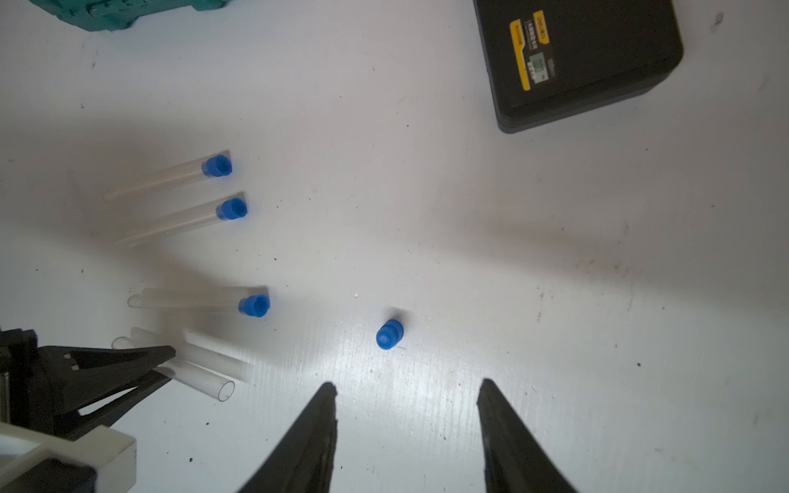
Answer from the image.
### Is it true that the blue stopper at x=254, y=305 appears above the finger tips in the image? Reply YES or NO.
YES.

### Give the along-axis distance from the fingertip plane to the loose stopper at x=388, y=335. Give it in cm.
About 7.8 centimetres, forward only.

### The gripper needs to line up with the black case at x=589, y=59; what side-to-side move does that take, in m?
Looks like 0.100 metres right.

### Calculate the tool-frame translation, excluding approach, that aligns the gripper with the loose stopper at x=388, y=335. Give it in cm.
It's 0.9 centimetres left and 4.8 centimetres down.

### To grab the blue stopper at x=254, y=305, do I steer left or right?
left

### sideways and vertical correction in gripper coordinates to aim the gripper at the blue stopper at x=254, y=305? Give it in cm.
Move the gripper 12.1 centimetres left and 5.6 centimetres down.

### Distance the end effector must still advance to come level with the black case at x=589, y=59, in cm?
Roughly 11.2 centimetres.

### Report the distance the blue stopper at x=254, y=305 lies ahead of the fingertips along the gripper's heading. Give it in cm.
11.5 centimetres along the approach axis.

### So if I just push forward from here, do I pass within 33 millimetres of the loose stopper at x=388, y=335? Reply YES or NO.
NO.

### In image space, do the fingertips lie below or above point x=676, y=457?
In the frame, the fingertips are above point x=676, y=457.

